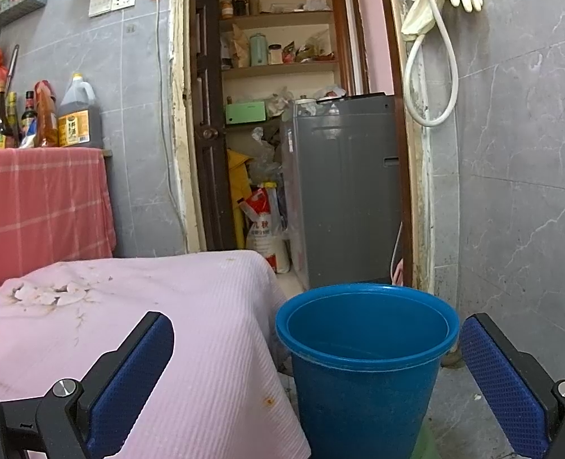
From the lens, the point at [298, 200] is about 145 cm away.
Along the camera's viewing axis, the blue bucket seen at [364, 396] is 39 cm out.
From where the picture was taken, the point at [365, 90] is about 200 cm away.
